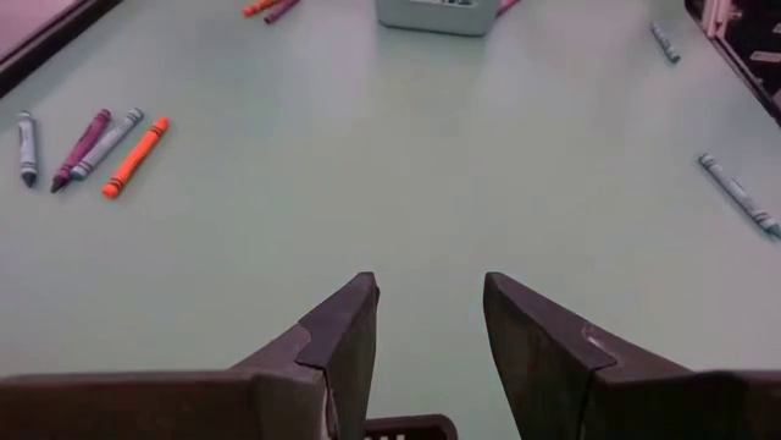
**Would nudging the purple crayon @ (x=88, y=141) a little to the left in the camera's view make the gap between the purple crayon @ (x=88, y=141) and the gripper larger or smaller?**
Larger.

**Of the two sideways gaps around the orange crayon @ (x=112, y=188), is the gap to the left border the larger one?**
No.

**If the photo were rotated 180 degrees, which side would the orange crayon @ (x=112, y=188) end up on, right or left?**
Right.

